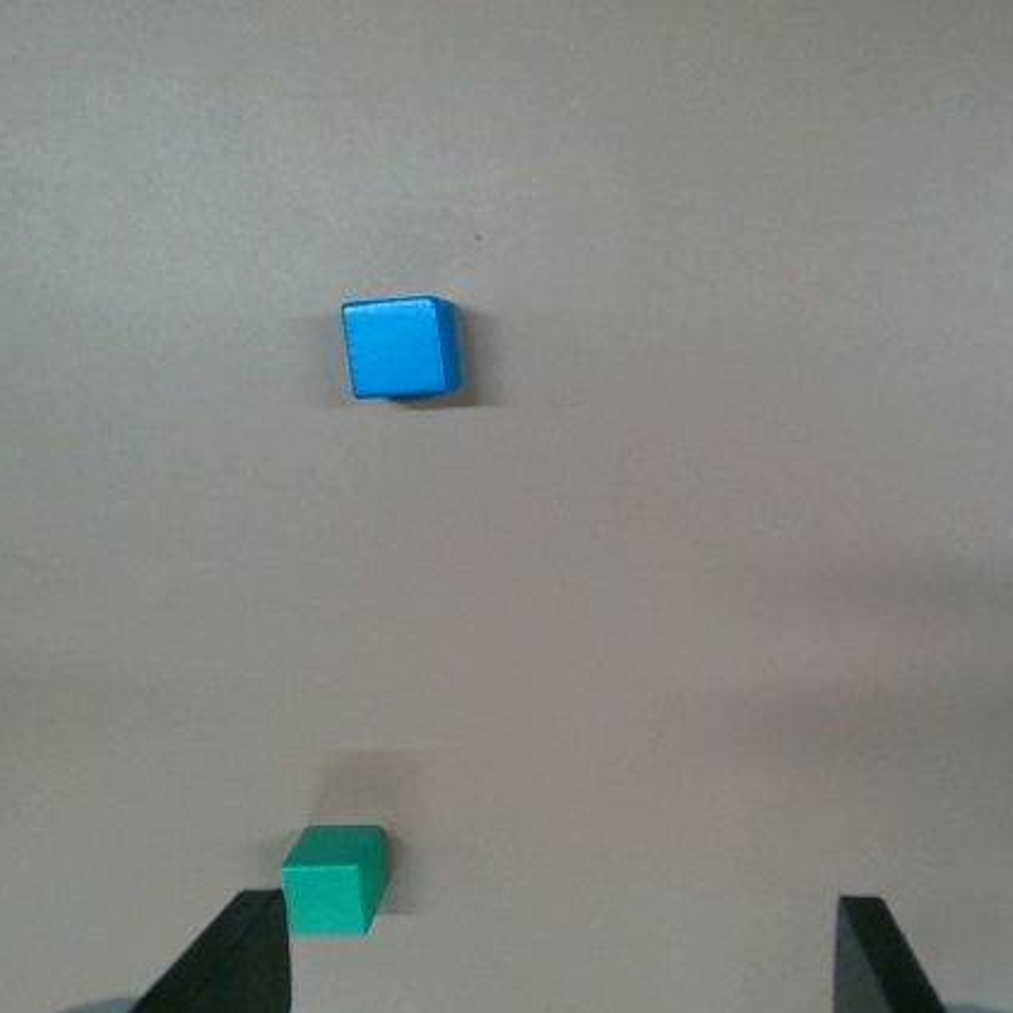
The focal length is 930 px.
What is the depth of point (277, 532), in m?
0.557
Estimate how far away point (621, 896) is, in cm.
62.2
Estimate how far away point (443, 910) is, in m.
0.623
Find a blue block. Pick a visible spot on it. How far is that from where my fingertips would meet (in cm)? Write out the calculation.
Where the fingertips would meet: at (572, 920), depth ≈ 16.4 cm
Blue block: at (400, 347), depth ≈ 48.6 cm
Ahead = object depth − fingertip depth = 48.6 − 16.4 = 32.2 cm
Right of the fingertips ≈ -11.1 cm
Down from the fingertips ≈ -18.2 cm
Distance = √(ahead² + right² + down²) = √(32.2² + (-11.1)² + (-18.2)²) = 38.6 cm
